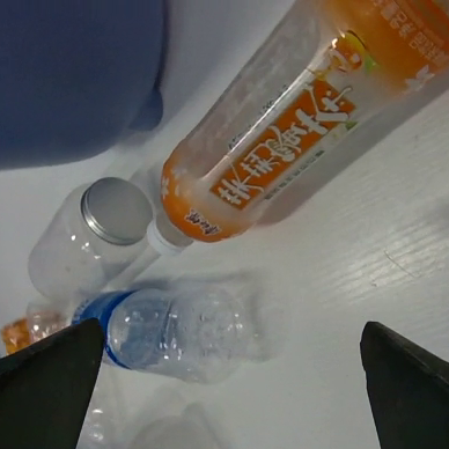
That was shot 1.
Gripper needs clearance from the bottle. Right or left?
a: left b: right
a
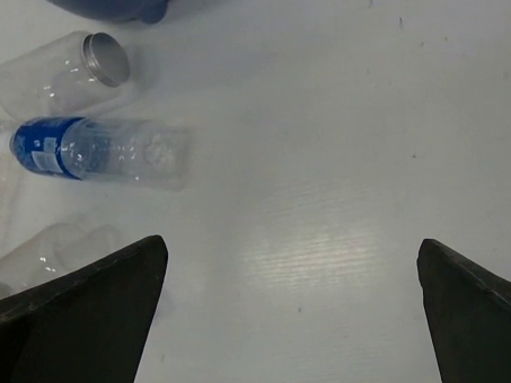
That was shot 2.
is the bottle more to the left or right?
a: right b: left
b
